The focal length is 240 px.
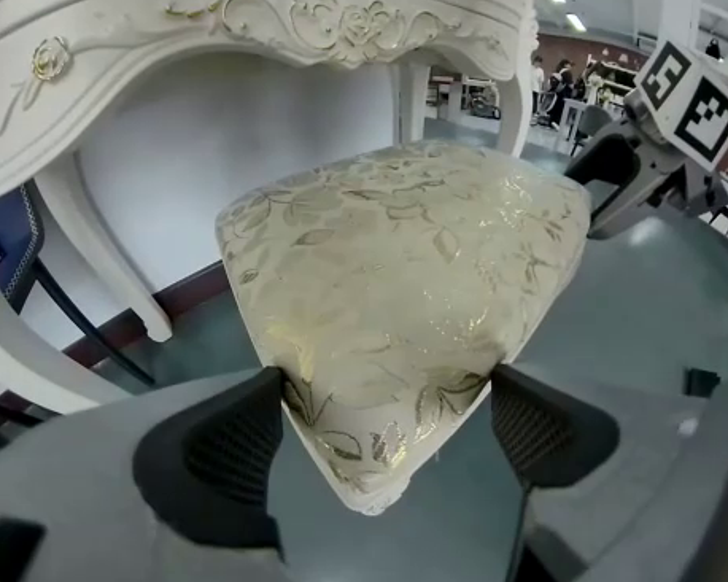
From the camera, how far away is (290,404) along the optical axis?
0.09 m

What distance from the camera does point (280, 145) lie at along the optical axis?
21.35 inches

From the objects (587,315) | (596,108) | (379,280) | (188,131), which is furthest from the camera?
(596,108)

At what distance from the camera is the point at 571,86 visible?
2308 millimetres

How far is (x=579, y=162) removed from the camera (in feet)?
0.62

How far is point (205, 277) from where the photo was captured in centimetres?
63.1

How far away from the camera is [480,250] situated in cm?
10.4

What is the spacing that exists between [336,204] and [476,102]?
20.007 ft

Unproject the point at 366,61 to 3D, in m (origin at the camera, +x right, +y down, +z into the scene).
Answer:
(-0.004, -0.237, 0.182)

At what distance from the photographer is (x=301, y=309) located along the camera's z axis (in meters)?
0.10

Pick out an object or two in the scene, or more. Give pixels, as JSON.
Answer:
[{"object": "dark blue chair", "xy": [19, 232]}]

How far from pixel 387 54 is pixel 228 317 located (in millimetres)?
683

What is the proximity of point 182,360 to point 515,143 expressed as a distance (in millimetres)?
988

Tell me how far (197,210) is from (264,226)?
56.1 centimetres

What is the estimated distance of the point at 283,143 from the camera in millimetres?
544

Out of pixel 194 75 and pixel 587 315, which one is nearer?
pixel 194 75

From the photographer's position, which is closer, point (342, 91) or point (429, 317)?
point (429, 317)

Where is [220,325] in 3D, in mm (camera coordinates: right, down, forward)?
(-390, 101, 619)
